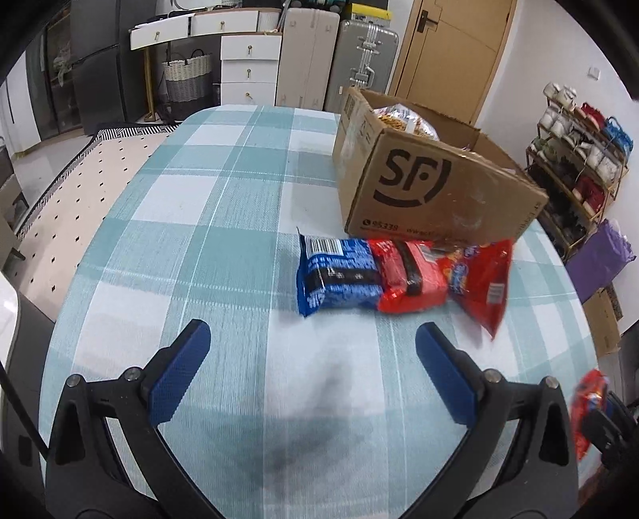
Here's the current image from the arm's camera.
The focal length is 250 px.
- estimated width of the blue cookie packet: 0.059 m
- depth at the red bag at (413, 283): 0.155 m
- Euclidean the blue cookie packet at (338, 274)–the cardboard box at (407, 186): 0.082 m
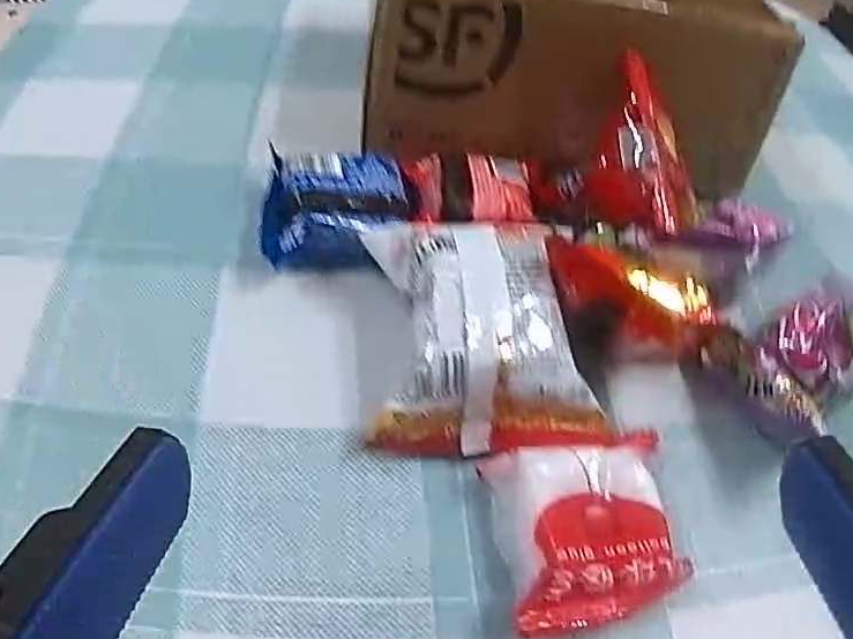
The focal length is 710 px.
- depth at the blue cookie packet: 0.292 m
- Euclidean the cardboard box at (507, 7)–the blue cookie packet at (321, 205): 0.118 m
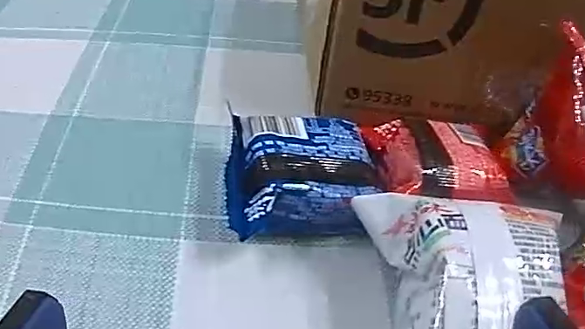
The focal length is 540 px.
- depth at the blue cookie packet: 0.198 m
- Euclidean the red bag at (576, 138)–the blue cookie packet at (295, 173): 0.117 m
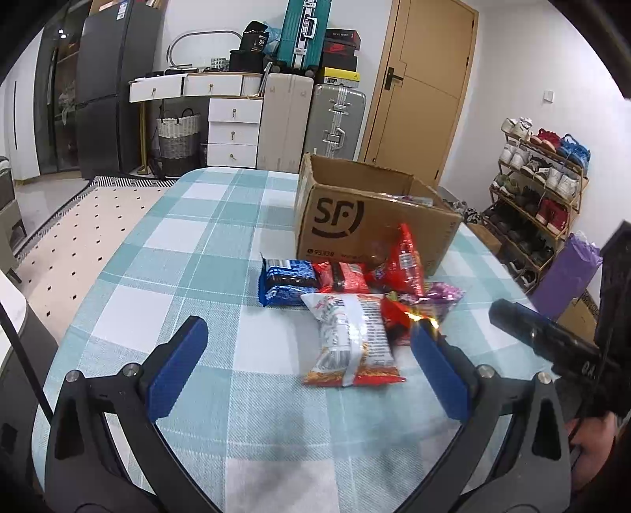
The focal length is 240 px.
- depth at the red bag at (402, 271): 0.240 m
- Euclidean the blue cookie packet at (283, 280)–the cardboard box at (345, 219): 0.094 m
